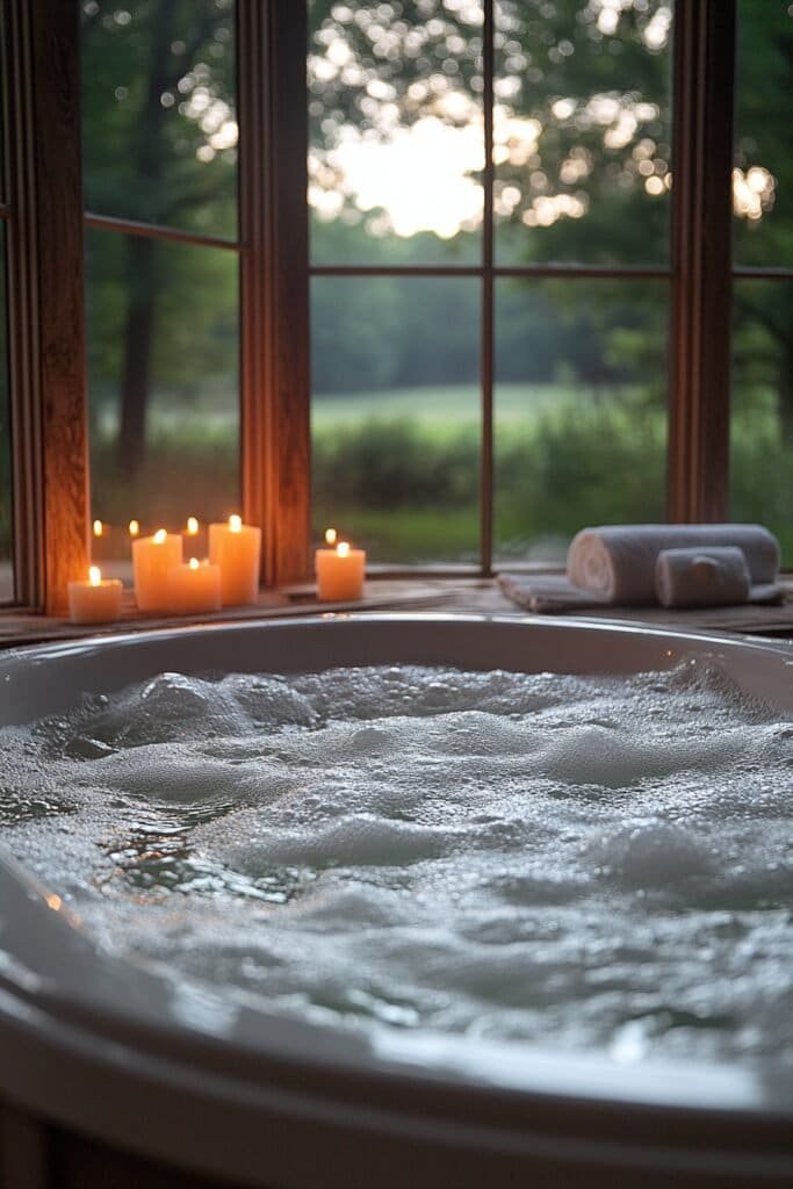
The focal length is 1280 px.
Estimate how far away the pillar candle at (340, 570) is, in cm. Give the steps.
Edges: (332, 529), (332, 602)
True size ≈ 16.4 cm
Size in pixels = 602 − 529 = 73 px
Depth = focal length × true size / size in pixels = 1280 × 16.4 / 73 = 287.6 cm
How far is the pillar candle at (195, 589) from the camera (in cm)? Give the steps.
Edges: (193, 559), (193, 614)
True size ≈ 11.6 cm
Size in pixels = 614 − 559 = 55 px
Depth = focal length × true size / size in pixels = 1280 × 11.6 / 55 = 270.0 cm
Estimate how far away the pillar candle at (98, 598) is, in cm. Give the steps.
Edges: (94, 565), (94, 624)
True size ≈ 11.6 cm
Size in pixels = 624 − 565 = 59 px
Depth = focal length × true size / size in pixels = 1280 × 11.6 / 59 = 251.7 cm
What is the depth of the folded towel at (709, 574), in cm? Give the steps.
Edges: (655, 580), (749, 575)
True size ≈ 19.8 cm
Size in pixels = √((749 − 655)² + (580 − 575)²) = 94 px
Depth = focal length × true size / size in pixels = 1280 × 19.8 / 94 = 269.6 cm
